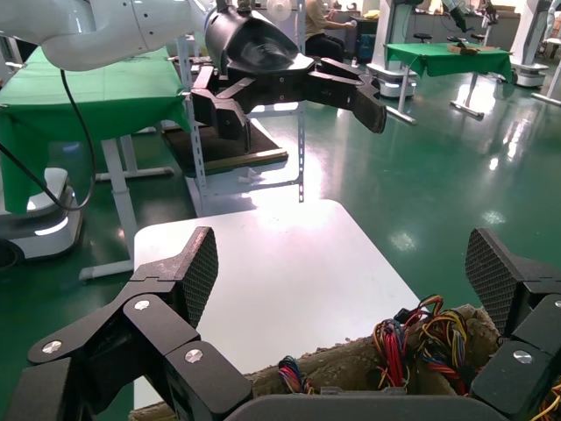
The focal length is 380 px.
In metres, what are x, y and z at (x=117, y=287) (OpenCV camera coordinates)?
(-0.670, 0.317, 1.638)

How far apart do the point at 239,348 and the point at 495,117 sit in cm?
356.3

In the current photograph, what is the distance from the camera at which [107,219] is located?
6.735 feet

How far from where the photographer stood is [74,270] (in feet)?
5.691

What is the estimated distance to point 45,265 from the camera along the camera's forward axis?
1.773 metres

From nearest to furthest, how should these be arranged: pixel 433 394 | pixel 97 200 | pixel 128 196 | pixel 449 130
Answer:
pixel 433 394, pixel 128 196, pixel 97 200, pixel 449 130

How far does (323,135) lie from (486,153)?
125.6 cm

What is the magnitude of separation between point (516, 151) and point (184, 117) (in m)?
2.559

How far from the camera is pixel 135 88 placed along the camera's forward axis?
1.355 m

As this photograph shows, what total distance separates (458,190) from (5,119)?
221.3cm

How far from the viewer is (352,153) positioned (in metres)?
2.763

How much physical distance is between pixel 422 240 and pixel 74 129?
61.25 inches

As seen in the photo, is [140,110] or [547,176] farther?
[547,176]

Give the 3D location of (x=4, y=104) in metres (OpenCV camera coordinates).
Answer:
(-0.799, -0.308, 1.189)

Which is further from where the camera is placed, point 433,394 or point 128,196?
point 128,196

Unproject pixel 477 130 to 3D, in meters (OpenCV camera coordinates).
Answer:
(1.685, -0.689, 3.130)

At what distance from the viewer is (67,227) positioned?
177.1 centimetres

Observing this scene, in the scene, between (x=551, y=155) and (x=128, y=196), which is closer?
(x=128, y=196)

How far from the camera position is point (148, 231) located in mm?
979

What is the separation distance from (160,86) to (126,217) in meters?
0.549

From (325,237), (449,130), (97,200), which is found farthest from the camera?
(449,130)

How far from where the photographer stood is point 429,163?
8.574ft

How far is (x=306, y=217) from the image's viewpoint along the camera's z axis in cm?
102.6
